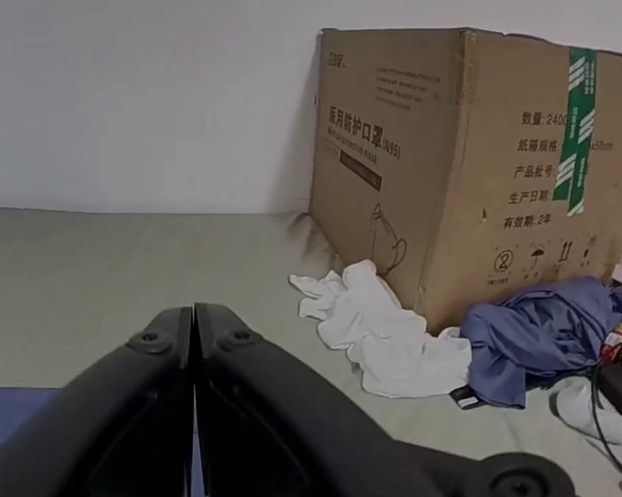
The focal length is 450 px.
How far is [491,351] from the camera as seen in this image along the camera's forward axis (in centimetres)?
65.7

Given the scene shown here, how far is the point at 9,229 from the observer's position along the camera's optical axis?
2.908 feet

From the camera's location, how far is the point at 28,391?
0.494 metres

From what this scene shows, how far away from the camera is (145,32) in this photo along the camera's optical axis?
92.9 cm

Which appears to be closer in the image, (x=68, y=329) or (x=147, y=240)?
(x=68, y=329)

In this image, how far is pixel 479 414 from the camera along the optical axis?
23.69 inches

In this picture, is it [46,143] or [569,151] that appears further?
[46,143]

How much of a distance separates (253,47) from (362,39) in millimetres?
319

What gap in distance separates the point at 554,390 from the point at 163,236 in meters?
0.834

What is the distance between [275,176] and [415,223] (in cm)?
55.4

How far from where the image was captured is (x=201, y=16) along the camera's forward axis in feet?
3.127

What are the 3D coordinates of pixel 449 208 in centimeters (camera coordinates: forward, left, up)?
(65.5, -20.4, 5.0)

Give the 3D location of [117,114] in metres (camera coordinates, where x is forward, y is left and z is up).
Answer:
(0.997, 0.473, 0.318)

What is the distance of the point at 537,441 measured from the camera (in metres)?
0.545

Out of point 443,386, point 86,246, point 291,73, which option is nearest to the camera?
point 443,386

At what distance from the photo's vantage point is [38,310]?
0.660 metres

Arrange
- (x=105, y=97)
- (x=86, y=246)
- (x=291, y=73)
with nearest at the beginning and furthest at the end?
(x=86, y=246) < (x=105, y=97) < (x=291, y=73)

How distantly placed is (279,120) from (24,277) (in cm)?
72.3

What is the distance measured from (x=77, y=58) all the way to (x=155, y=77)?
0.669 ft

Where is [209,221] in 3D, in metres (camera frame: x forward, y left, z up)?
(1.116, 0.251, 0.064)

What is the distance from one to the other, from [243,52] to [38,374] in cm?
85.3

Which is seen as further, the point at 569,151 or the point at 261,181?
the point at 261,181

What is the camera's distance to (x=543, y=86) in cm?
61.8
